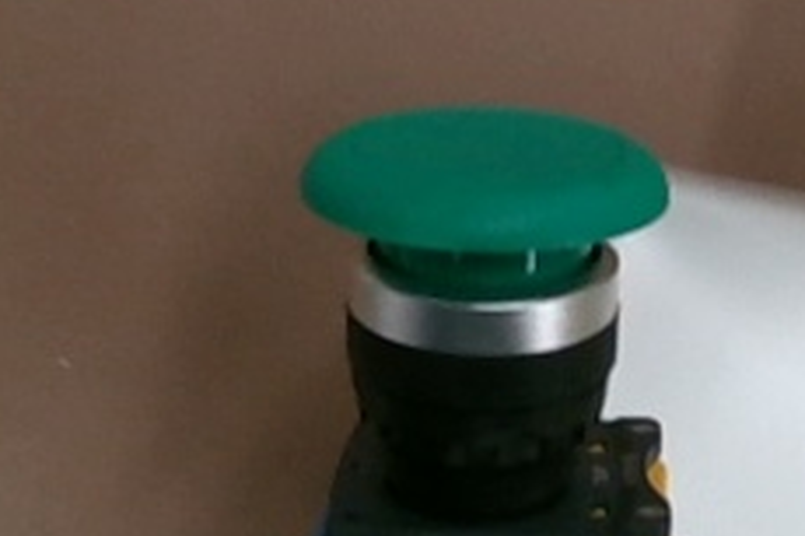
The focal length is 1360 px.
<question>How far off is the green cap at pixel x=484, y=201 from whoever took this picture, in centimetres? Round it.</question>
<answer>13 cm</answer>
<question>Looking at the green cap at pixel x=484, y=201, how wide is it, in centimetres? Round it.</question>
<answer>4 cm</answer>
